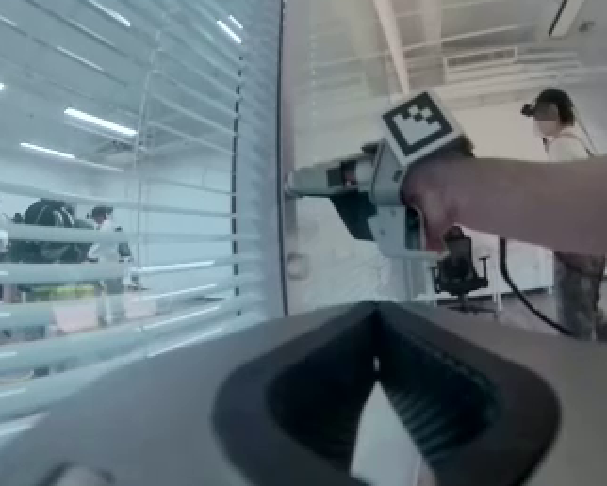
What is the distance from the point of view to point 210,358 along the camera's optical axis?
3.10 inches

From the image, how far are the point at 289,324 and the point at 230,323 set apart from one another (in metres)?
0.22

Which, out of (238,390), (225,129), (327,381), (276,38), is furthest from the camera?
(276,38)

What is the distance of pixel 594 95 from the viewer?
197.5cm

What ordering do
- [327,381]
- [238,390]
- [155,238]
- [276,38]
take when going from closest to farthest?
[238,390]
[327,381]
[155,238]
[276,38]

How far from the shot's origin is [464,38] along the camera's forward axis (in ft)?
7.39

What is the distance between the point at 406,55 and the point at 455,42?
605mm

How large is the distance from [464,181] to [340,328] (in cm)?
20.7

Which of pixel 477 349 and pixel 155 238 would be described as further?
pixel 155 238

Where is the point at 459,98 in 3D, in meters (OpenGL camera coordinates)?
(1.794, 1.619, -2.677)

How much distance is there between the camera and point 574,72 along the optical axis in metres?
1.85

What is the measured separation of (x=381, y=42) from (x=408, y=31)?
1.72m

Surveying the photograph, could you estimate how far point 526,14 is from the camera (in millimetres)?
1702

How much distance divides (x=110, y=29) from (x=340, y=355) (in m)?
0.25

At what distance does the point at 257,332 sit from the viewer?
0.09m

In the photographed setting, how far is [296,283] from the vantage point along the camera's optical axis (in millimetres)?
370

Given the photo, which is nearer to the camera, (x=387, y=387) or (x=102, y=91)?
(x=387, y=387)

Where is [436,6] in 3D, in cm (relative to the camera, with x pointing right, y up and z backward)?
(123.4, 224.2, -190.8)

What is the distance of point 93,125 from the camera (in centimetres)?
17.1

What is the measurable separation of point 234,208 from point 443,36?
338.0cm

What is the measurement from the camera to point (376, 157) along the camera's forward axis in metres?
0.25

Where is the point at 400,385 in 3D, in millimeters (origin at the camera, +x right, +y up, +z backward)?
(32, -51, -96)

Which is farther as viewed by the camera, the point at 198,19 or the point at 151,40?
the point at 198,19
